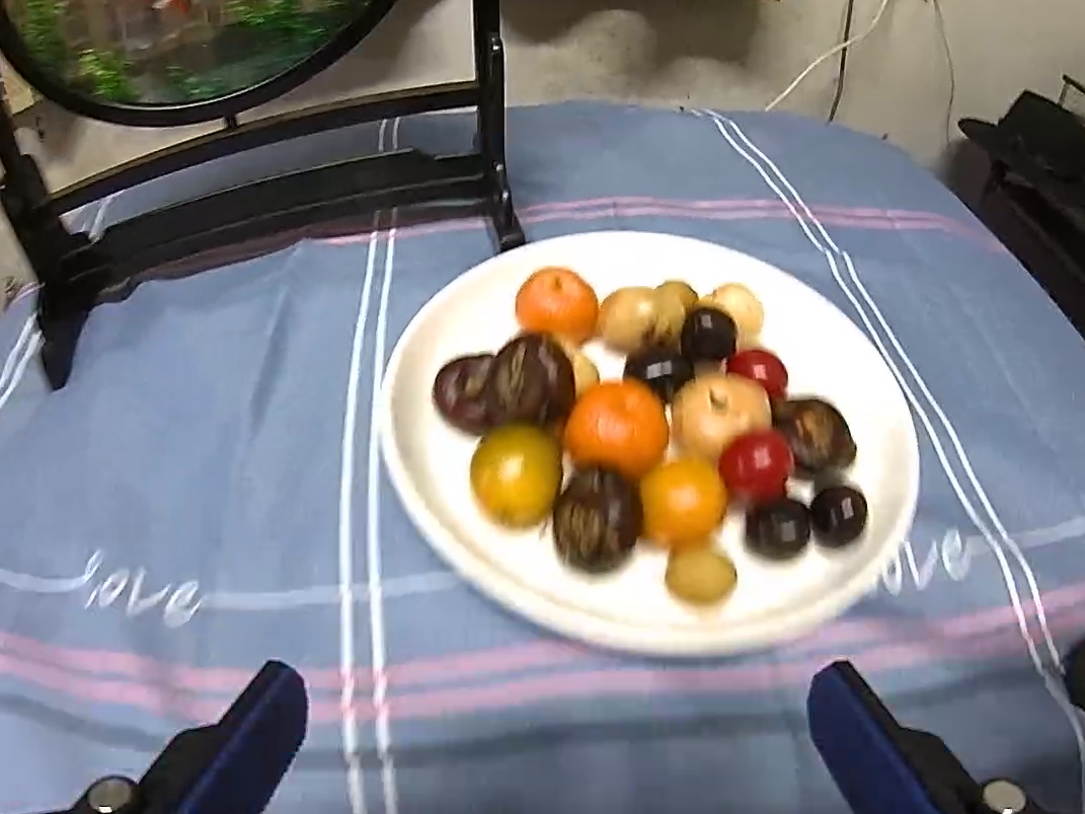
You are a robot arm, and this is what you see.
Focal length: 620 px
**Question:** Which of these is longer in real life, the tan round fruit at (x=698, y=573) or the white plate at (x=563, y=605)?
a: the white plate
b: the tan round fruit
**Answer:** a

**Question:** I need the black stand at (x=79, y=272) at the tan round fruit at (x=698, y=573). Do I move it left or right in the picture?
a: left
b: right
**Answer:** b

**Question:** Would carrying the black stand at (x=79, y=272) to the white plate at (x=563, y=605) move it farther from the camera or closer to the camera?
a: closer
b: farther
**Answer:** a

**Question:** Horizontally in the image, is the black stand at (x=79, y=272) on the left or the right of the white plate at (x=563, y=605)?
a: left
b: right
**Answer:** a

